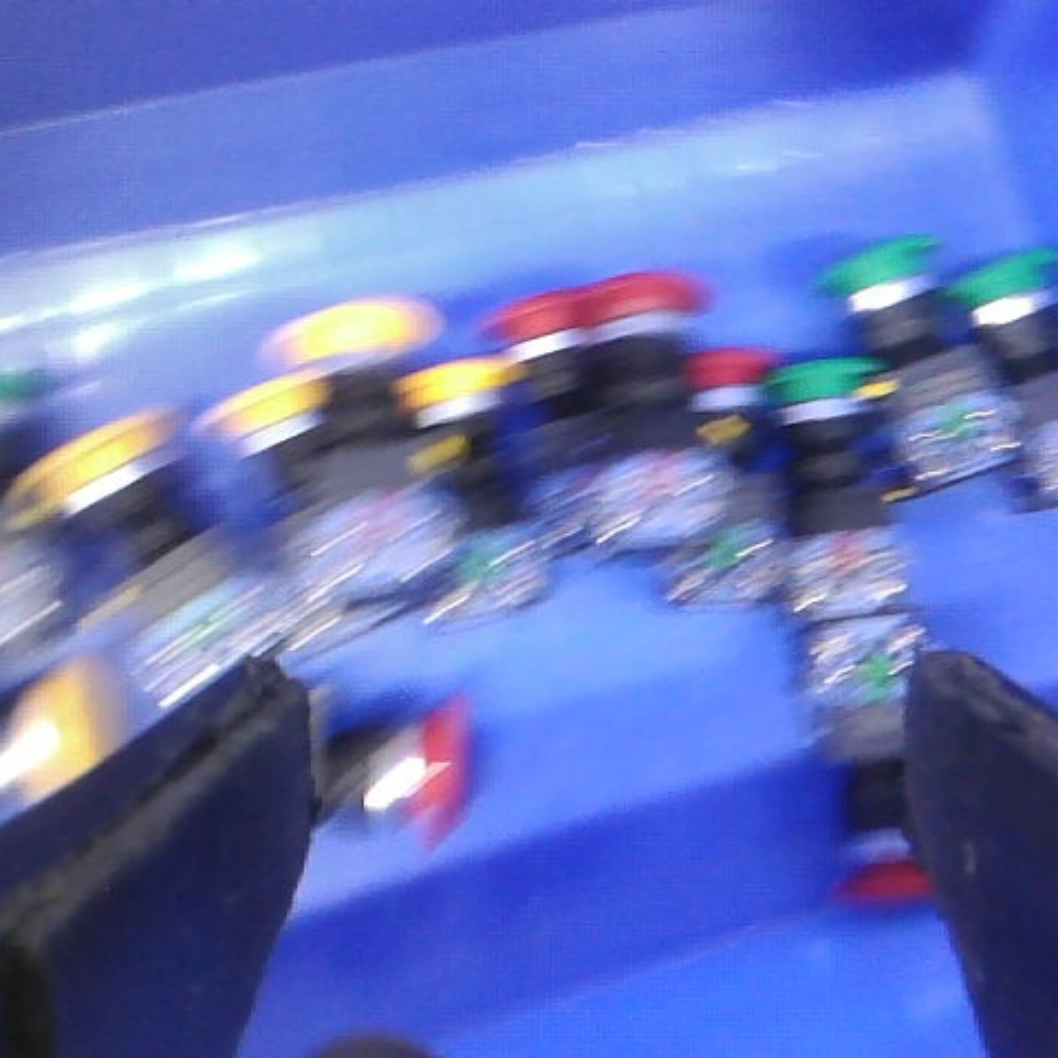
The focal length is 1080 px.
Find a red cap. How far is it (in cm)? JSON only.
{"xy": [638, 292], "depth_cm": 30.1}
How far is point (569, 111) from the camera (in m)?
0.36
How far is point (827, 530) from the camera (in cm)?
31.8
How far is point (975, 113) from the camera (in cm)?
37.8
